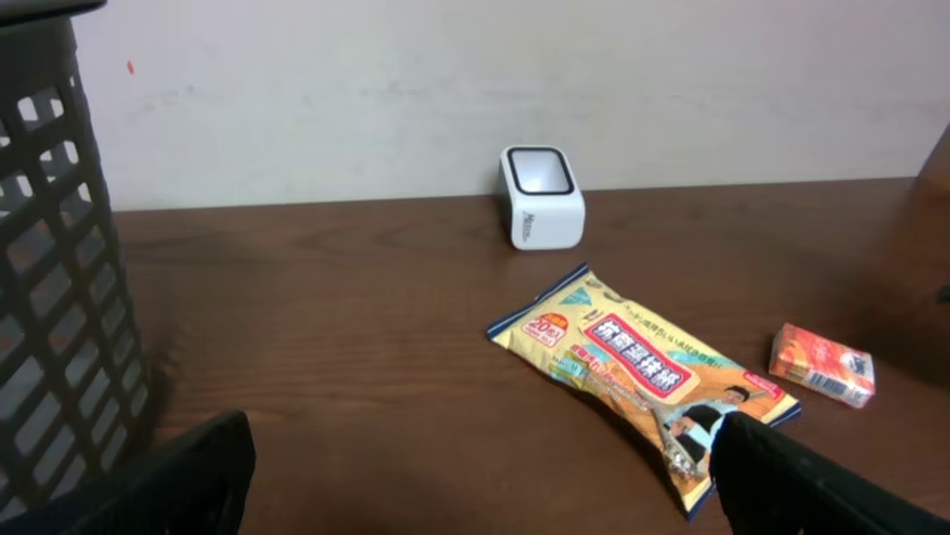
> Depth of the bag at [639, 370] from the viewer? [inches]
That's 14.8 in.
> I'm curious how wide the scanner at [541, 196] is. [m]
Close to 0.086 m.
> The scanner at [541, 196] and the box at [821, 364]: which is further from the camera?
The scanner, it's more distant.
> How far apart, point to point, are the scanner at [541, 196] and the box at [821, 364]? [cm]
About 30.9 cm, straight-line.
